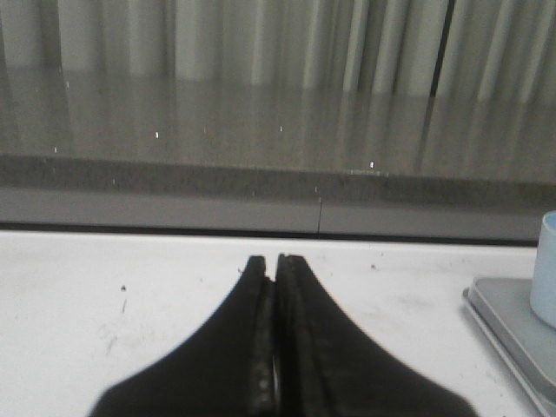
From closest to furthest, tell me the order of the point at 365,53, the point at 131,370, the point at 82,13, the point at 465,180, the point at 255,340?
the point at 255,340 → the point at 131,370 → the point at 465,180 → the point at 82,13 → the point at 365,53

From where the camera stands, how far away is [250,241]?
1.770 feet

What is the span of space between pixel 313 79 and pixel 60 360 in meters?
0.91

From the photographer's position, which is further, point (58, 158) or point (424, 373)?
point (58, 158)

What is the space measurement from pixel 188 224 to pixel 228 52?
68.1 cm

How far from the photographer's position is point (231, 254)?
1.665 feet

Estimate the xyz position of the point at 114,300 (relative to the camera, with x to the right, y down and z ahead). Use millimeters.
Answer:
(-158, 107, 413)

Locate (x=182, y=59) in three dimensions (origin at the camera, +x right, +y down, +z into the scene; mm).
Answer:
(-237, -320, 1057)

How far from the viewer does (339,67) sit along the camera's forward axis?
3.681 feet

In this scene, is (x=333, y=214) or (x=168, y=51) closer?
(x=333, y=214)

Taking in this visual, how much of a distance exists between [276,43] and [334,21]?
0.16 metres

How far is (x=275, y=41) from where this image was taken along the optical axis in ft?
3.56

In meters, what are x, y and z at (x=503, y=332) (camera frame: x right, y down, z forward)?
(0.190, 0.121, 0.364)

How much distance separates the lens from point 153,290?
43.1cm

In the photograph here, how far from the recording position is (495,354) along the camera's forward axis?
38.2cm

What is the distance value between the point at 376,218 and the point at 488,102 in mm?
733

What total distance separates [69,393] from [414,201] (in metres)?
0.42

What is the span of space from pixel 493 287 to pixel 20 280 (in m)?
0.47

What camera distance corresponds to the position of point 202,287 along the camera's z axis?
1.446 feet

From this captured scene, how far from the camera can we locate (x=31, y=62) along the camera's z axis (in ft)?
3.46

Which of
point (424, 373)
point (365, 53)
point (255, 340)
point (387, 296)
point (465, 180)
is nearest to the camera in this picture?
point (255, 340)

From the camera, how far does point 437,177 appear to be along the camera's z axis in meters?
0.53

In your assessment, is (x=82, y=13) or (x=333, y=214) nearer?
(x=333, y=214)
